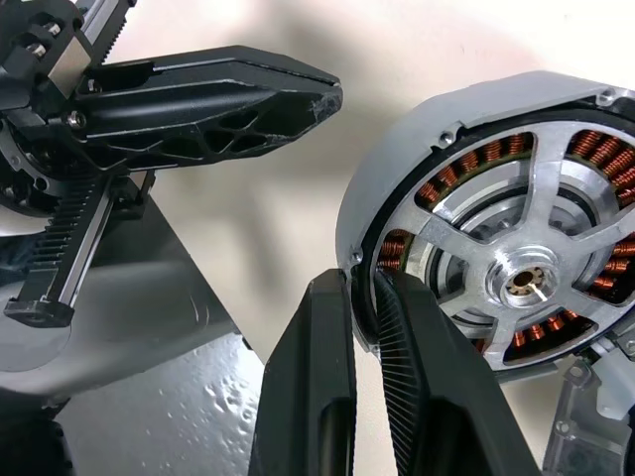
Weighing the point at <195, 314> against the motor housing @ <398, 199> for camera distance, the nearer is the motor housing @ <398, 199>.
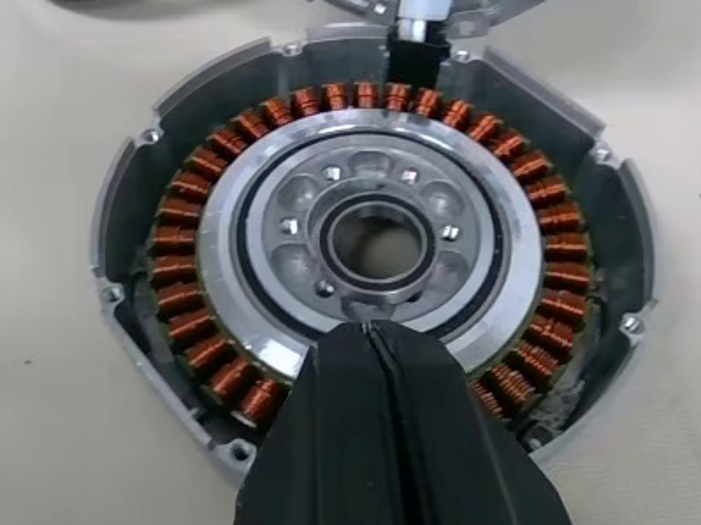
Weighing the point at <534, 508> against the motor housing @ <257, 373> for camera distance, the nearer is the point at <534, 508>.
